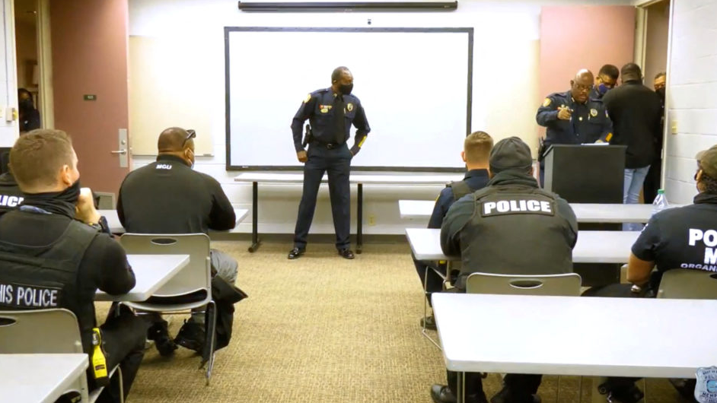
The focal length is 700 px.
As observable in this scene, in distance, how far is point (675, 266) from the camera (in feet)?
8.31

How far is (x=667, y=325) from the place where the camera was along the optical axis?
6.08ft

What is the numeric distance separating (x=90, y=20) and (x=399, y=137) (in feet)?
10.4

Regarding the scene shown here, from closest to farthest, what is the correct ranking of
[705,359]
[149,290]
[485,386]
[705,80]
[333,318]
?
[705,359], [149,290], [485,386], [333,318], [705,80]

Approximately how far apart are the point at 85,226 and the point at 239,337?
209 cm

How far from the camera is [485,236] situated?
8.89ft

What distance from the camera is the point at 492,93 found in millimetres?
6934

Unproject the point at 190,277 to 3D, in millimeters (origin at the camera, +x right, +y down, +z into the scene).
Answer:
(-776, 354, 3213)

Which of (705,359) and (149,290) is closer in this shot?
(705,359)

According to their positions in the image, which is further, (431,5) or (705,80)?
(431,5)

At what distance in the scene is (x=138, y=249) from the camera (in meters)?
3.19

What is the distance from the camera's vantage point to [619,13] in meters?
6.67

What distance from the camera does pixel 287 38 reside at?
22.6 ft

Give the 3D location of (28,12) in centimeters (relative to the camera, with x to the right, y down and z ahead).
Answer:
(-405, -232, 854)

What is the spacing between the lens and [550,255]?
2.66m

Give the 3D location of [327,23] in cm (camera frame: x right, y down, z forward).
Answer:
(-30, -176, 688)

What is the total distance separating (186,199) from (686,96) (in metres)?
4.19

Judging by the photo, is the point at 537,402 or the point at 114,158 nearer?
the point at 537,402

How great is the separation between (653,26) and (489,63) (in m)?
1.79

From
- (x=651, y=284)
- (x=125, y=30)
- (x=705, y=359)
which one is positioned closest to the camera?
(x=705, y=359)

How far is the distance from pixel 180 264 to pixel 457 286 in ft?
3.77

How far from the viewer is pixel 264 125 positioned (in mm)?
7000

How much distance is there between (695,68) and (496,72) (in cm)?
195
